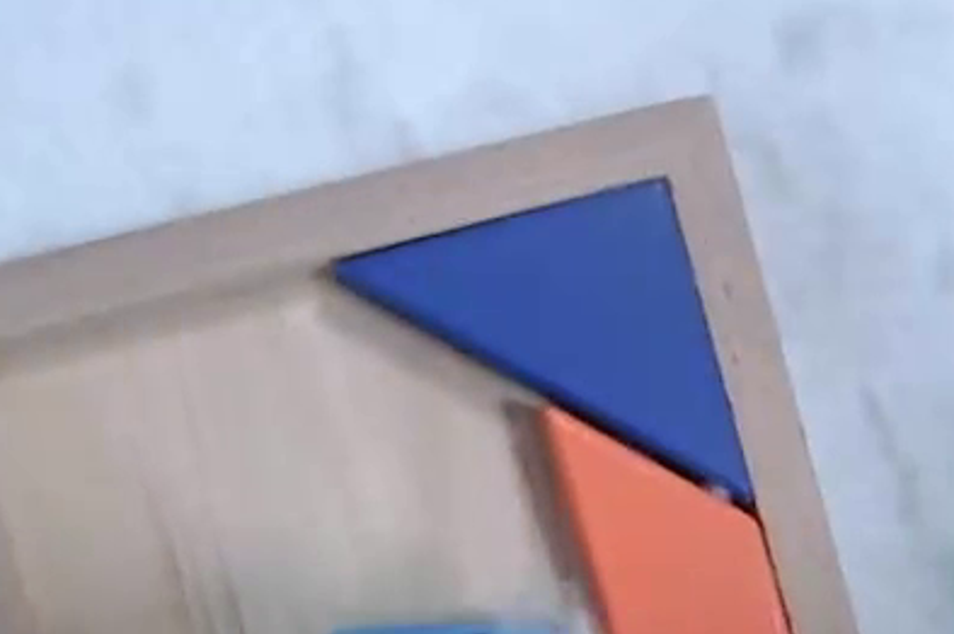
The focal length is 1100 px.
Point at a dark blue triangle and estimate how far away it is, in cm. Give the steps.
Position in the image: (575, 296)
Endpoints: (539, 391), (657, 179)
Size in pixels = sqrt((657 - 539)^2 + (391 - 179)^2) = 243 px
Actual size ≈ 3.1 cm
Distance = focal length * actual size / size in pixels = 1100 * 3.1 / 243 = 14.0 cm
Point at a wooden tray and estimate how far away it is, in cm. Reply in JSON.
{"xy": [175, 463], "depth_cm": 14.1}
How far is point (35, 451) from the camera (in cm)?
13.9
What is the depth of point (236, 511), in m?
0.142
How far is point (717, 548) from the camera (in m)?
0.143
